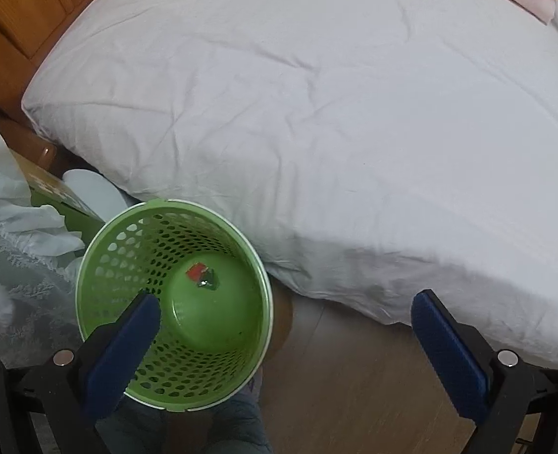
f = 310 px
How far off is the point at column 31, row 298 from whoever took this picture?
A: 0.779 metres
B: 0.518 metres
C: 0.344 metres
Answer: C
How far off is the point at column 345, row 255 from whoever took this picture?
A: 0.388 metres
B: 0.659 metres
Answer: A
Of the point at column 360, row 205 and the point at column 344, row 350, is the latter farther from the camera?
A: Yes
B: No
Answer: A
